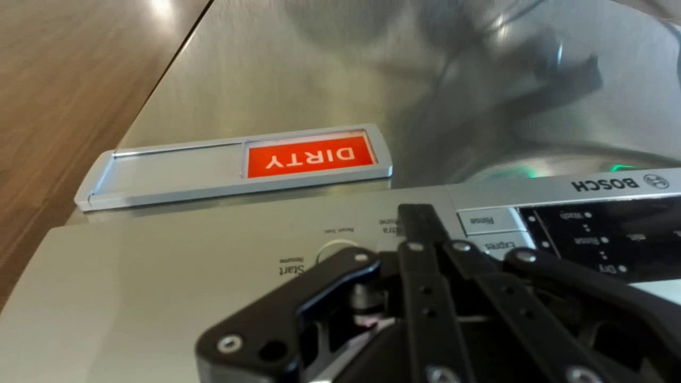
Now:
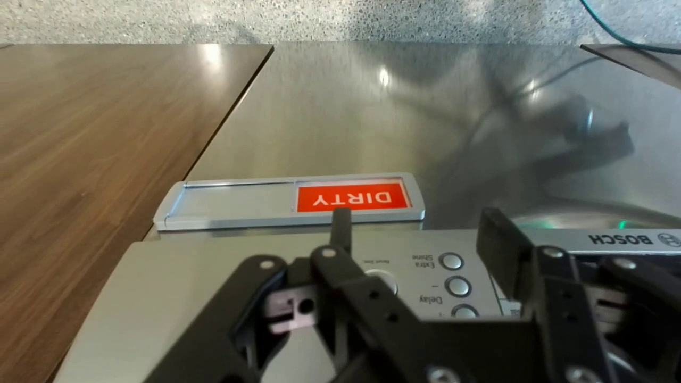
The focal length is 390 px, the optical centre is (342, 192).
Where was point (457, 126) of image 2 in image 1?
[424, 68]
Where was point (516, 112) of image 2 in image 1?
[485, 51]
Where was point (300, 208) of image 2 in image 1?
[250, 173]
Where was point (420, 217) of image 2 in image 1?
[387, 174]
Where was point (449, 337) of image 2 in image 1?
on the gripper
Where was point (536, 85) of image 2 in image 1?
[505, 20]
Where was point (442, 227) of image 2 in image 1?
[412, 184]
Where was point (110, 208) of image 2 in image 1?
[30, 187]
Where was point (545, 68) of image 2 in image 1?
[514, 1]
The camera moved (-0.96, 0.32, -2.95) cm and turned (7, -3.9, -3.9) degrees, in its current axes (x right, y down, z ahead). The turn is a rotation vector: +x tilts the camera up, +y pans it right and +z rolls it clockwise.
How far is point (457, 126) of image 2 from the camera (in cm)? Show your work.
Same point in image 1: (424, 68)
Lens distortion: small
With the camera's turn undone = (424, 68) rotated by (-7, 3.9, 3.9) degrees = (456, 124)
Parallax in y = 124 - 126 = -2 px, too small to triangulate
Depth ~ 41.2 cm
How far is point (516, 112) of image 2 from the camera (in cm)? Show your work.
Same point in image 1: (485, 51)
Lens distortion: small
With the camera's turn undone = (485, 51) rotated by (-7, 3.9, 3.9) degrees = (518, 110)
Parallax in x = 518 - 516 = 2 px, too small to triangulate
Depth ~ 45.1 cm
